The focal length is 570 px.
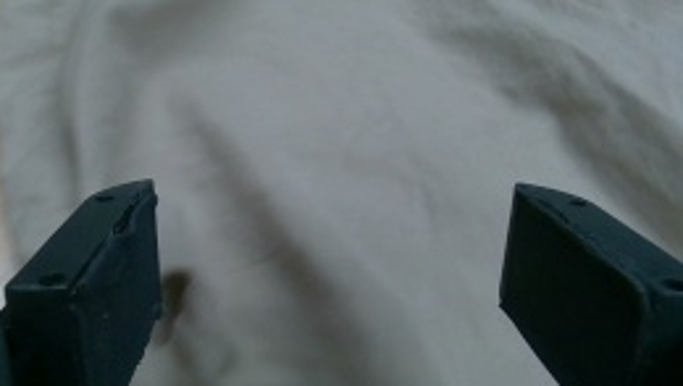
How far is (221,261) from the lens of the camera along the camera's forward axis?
0.516 feet

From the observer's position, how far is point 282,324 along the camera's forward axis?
0.495 ft

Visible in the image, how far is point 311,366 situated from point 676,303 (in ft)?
0.306

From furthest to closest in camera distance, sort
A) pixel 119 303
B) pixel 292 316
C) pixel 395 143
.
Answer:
pixel 395 143, pixel 292 316, pixel 119 303

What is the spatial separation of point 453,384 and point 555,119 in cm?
11.5

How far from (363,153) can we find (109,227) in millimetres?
120

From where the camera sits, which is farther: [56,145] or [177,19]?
[177,19]

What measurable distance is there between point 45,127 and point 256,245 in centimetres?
7.7

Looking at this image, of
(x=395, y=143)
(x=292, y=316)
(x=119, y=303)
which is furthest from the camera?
(x=395, y=143)

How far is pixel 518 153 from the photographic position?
0.207 meters

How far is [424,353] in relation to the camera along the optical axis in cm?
15.6

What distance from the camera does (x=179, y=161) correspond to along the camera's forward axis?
173mm

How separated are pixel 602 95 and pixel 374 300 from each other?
0.423ft

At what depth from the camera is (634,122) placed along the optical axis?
220 millimetres

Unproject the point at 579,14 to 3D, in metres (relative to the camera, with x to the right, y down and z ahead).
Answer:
(0.103, -0.078, 0.262)

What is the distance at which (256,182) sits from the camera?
0.574ft

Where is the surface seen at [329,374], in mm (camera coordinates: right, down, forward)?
(-3, 46, 146)

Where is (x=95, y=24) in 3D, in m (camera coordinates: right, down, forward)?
(-0.090, -0.062, 0.199)

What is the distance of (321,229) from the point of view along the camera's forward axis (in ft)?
0.561

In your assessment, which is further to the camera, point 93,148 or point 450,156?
point 450,156

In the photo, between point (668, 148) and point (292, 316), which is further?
point (668, 148)

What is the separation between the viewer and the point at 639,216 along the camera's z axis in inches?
8.07

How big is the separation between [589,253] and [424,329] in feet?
0.271
